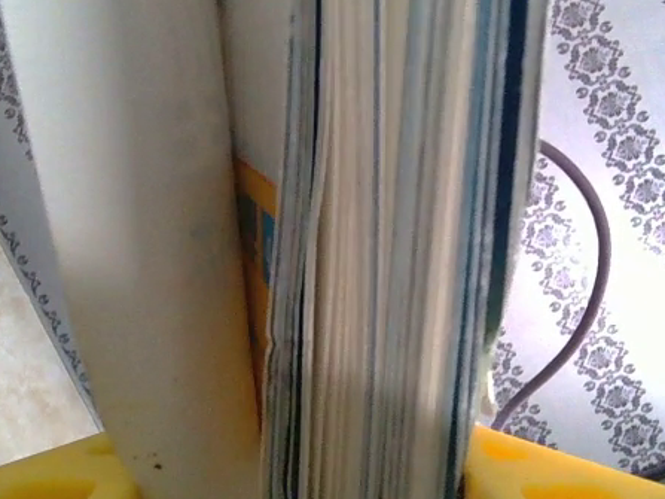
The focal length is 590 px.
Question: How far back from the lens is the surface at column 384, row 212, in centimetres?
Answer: about 6.6 cm

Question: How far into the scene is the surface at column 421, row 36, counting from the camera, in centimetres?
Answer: about 6.0 cm

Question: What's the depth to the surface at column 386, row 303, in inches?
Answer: about 2.7 in

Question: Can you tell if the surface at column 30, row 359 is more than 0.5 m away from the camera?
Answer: yes

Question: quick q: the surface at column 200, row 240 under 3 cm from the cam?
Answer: no

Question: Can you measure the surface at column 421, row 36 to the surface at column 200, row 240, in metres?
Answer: about 0.037 m

